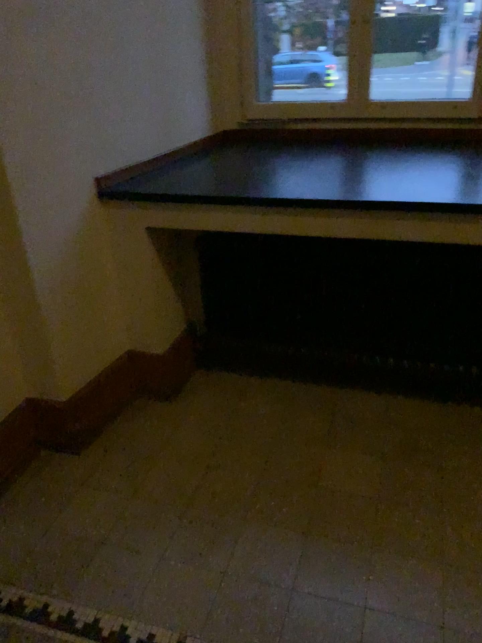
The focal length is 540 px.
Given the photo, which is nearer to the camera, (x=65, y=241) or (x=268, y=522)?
(x=268, y=522)

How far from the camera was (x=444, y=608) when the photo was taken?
4.71 feet

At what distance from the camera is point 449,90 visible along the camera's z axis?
2.36m

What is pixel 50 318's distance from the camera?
6.09ft

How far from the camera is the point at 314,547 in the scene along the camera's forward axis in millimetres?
1619

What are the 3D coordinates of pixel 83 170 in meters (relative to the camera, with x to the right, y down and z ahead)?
(-0.55, -0.51, 1.89)

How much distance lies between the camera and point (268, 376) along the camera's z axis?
2439mm

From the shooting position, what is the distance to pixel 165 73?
88.3 inches

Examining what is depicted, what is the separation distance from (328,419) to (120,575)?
3.21 feet

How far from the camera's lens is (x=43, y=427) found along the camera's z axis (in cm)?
203

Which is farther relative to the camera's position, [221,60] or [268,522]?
[221,60]

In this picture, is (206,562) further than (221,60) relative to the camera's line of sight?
No

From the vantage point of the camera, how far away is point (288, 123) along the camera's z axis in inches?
104

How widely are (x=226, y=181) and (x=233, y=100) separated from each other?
431 millimetres

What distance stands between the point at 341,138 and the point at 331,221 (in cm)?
104

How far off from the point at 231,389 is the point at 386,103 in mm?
1487

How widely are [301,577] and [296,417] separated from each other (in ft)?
2.40

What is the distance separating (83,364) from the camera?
6.78ft

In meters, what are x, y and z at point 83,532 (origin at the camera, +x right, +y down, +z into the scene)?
(-0.50, 0.69, 1.71)

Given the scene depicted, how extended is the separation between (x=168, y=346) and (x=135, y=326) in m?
0.17

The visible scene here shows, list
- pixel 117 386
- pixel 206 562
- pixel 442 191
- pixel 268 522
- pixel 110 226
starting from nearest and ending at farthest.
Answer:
pixel 206 562 → pixel 268 522 → pixel 442 191 → pixel 110 226 → pixel 117 386

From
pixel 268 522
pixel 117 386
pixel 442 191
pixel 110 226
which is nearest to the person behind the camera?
pixel 268 522

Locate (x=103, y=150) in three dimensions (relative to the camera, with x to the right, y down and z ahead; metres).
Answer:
(-0.50, -0.60, 1.97)
